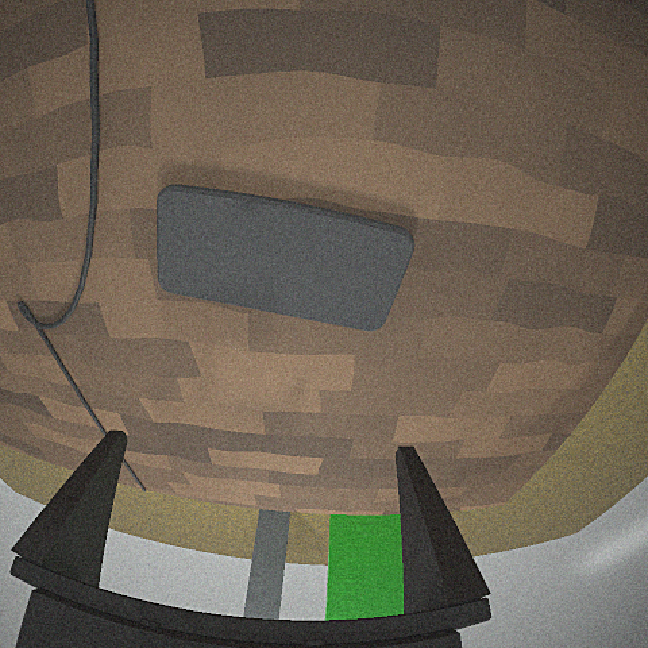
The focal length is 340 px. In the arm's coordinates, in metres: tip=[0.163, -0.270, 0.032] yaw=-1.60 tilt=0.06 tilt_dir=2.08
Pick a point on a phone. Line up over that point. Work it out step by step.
Phone: pixel (280, 255)
Spot straight below the gripper: (287, 275)
Gap right in the image ~ -0.003 m
Gap up in the image ~ 0.013 m
Image right, in the arm's axes = (cos(yaw), sin(yaw)) = (cos(-1.60), sin(-1.60)) = (-0.029, -1.000)
Image up, in the arm's axes = (-sin(yaw), cos(yaw)) = (1.000, -0.029)
Move = gap right * image right + gap up * image up = -0.003 * (-0.029, -1.000) + 0.013 * (1.000, -0.029) = (0.013, 0.003) m
Goal = tip + move = (0.163, -0.270) + (0.013, 0.003) = (0.176, -0.267) m
Distance to move = sqrt(0.013**2 + 0.003**2) = 0.013 m
Lined up before moving (within 0.02 m)? 0.013 < 0.02, so yes
